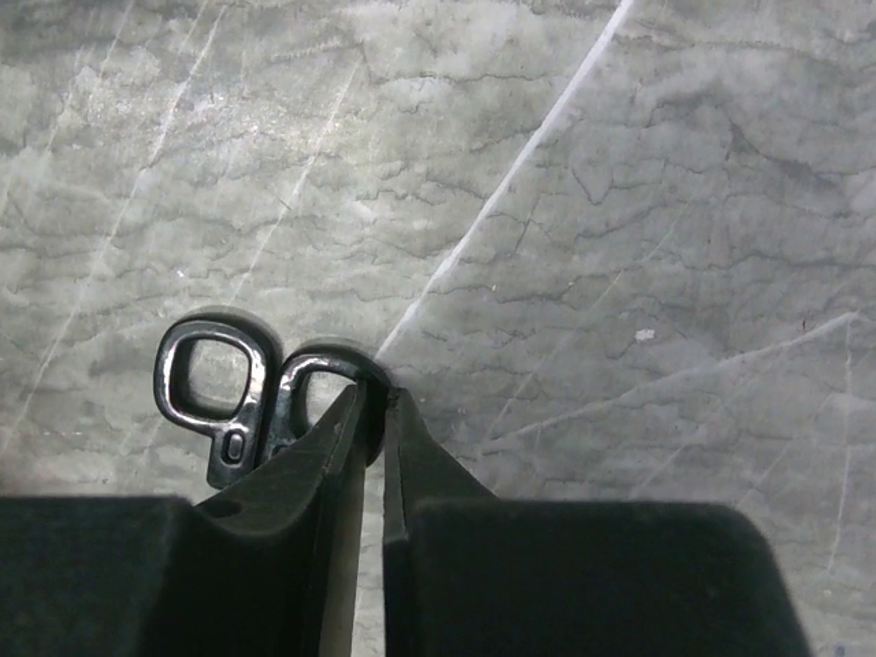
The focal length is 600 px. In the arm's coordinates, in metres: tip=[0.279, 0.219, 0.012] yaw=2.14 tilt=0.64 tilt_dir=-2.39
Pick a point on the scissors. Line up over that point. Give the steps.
Scissors: pixel (253, 430)
Where the gripper would land: (380, 393)
Gap right in the picture ≈ -0.033 m
Gap up in the picture ≈ -0.010 m
Picture right, in the arm's axes = (cos(yaw), sin(yaw)) = (cos(2.14), sin(2.14)) = (-0.539, 0.842)
Picture up, in the arm's axes = (-sin(yaw), cos(yaw)) = (-0.842, -0.539)
Move = gap right · picture right + gap up · picture up = -0.033 · (-0.539, 0.842) + (-0.010) · (-0.842, -0.539) = (0.026, -0.022) m
Goal = tip + move = (0.279, 0.219) + (0.026, -0.022) = (0.305, 0.197) m
Distance to move = √(0.026² + (-0.022)²) = 0.034 m
Lined up before moving (within 0.02 m)? 0.034 ≥ 0.02, so no
